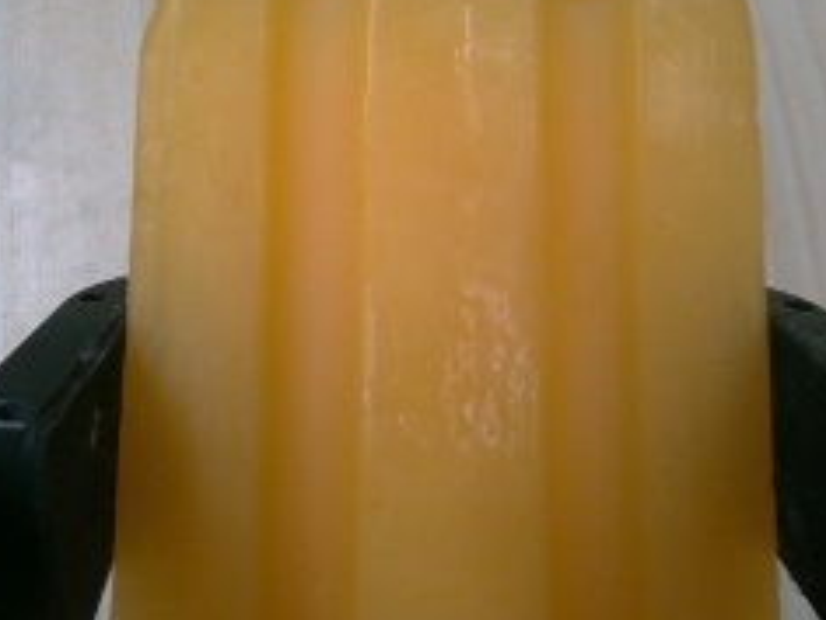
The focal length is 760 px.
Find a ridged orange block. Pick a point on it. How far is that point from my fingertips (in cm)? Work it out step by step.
Where the fingertips would meet: pixel (415, 306), depth ≈ 11.2 cm
Ridged orange block: pixel (446, 432), depth ≈ 7.5 cm
Forward = object depth - fingertip depth = 7.5 - 11.2 = -3.7 cm
Right of the fingertips ≈ 0.0 cm
Down from the fingertips ≈ 1.0 cm
Straight-line distance = √(forward² + right² + down²) = √((-3.7)² + 0.0² + 1.0²) = 3.8 cm
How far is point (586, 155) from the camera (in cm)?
8.1
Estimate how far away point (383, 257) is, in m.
0.077
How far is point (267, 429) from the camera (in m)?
0.078
